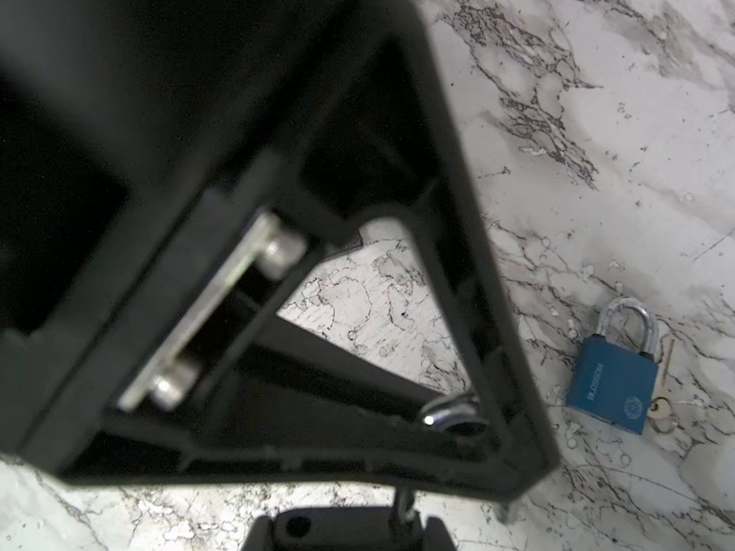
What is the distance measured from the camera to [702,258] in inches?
9.57

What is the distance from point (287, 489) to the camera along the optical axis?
200mm

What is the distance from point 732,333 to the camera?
0.236m

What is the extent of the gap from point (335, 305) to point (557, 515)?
148 mm

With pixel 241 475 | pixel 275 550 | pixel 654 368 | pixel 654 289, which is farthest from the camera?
pixel 654 289

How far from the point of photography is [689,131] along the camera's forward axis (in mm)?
257

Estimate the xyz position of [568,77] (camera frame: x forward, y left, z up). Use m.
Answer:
(0.256, -0.115, 0.106)

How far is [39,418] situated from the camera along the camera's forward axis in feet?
0.154

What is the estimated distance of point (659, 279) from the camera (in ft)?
0.782

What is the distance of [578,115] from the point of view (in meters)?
0.252

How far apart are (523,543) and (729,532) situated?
108 millimetres

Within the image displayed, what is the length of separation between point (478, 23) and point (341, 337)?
0.188m

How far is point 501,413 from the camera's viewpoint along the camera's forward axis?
7.2 cm

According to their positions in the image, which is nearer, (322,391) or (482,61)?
(322,391)

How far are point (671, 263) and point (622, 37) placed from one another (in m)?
0.129

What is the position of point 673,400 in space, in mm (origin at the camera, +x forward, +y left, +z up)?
(226, -160, -62)

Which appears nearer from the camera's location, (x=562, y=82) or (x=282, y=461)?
(x=282, y=461)

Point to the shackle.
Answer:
(447, 416)
